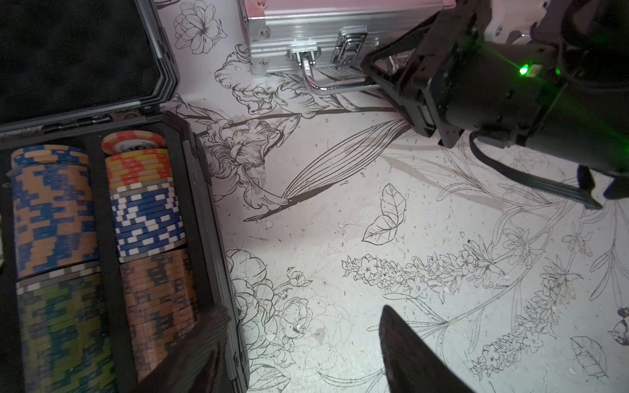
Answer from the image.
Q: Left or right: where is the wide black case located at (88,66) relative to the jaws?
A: left
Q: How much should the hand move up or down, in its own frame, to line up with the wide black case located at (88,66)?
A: up: 9.3 cm
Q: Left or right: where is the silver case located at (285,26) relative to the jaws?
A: left
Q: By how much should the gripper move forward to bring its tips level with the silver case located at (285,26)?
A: about 16.3 cm
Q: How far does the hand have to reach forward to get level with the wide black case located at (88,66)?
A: about 12.2 cm
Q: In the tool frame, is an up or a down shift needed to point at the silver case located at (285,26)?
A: up
